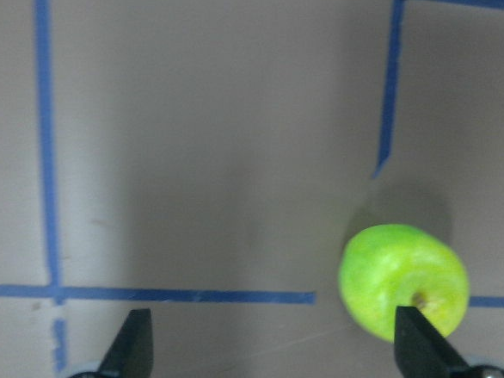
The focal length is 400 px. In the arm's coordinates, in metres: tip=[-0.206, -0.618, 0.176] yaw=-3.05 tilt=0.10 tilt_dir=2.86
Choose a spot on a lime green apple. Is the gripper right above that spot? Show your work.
Lime green apple: pixel (418, 281)
Going straight down, the gripper lands at: (237, 210)
Error right in the picture ≈ 0.128 m
Error up in the picture ≈ -0.044 m
Picture right, in the arm's axes = (cos(yaw), sin(yaw)) = (cos(-3.05), sin(-3.05)) = (-0.996, -0.091)
Picture up, in the arm's axes = (-sin(yaw), cos(yaw)) = (0.091, -0.996)
Move = error right × picture right + error up × picture up = 0.128 × (-0.996, -0.091) + (-0.044) × (0.091, -0.996) = (-0.131, 0.032) m
Goal = tip + move = (-0.206, -0.618) + (-0.131, 0.032) = (-0.337, -0.586) m
Length of the move = √((-0.131)² + 0.032²) = 0.135 m
Lined up (within 0.02 m)? 0.135 ≥ 0.02, so no
